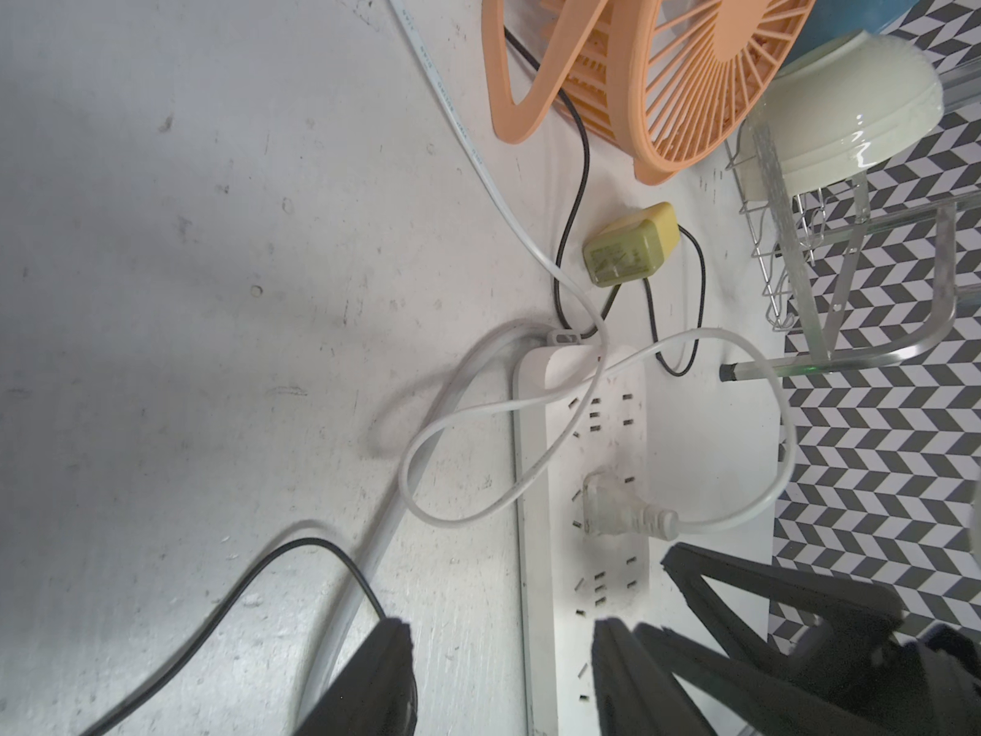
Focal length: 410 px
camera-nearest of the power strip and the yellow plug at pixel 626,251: The power strip
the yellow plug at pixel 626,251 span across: 3.6 cm
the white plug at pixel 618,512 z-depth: 19.7 cm
